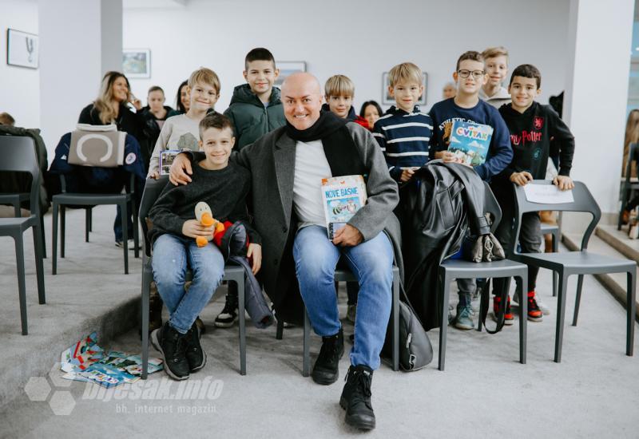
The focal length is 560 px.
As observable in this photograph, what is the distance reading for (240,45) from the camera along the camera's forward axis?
9078 millimetres

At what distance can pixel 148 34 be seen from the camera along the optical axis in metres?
9.30

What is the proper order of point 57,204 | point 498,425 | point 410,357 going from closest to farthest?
point 498,425 → point 410,357 → point 57,204

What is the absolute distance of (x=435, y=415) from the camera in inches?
76.3

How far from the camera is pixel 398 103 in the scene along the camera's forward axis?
2.73 meters

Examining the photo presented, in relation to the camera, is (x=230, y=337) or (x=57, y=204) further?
(x=57, y=204)

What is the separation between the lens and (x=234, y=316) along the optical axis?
2893 mm

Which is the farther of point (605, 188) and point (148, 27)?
point (148, 27)

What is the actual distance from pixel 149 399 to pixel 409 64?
6.23 feet

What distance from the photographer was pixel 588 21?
492 centimetres

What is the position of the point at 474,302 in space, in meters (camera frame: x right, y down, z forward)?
(0.92, 0.50, 3.32)

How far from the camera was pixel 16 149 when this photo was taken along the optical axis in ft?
9.04

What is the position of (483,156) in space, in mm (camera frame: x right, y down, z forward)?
(812, -314, 2762)

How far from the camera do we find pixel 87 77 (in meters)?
6.14

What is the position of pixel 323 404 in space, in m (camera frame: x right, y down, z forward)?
(0.02, 0.67, 2.01)

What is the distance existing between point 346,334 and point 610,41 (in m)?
3.88

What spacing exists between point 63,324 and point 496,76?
262 centimetres

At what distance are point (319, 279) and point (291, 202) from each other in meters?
0.38

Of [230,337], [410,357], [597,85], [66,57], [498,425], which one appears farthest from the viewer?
[66,57]

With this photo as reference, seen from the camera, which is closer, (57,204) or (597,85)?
(57,204)

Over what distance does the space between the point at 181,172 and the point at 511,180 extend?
159cm

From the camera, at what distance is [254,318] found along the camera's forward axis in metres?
2.26

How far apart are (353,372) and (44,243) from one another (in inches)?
111
